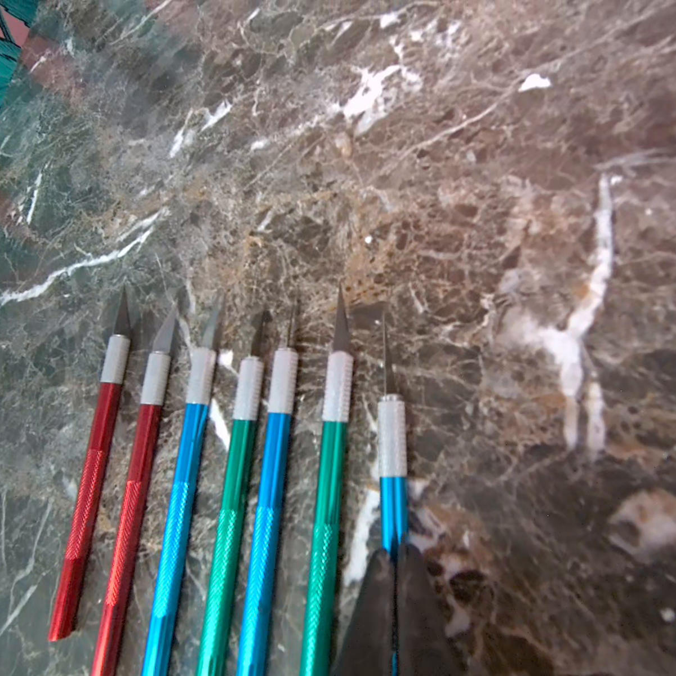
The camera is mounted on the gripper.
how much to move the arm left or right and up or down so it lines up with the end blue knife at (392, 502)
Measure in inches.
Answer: 0.0 inches to the right / 0.2 inches up
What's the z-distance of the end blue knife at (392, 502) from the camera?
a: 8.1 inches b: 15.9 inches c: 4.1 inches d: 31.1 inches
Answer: c
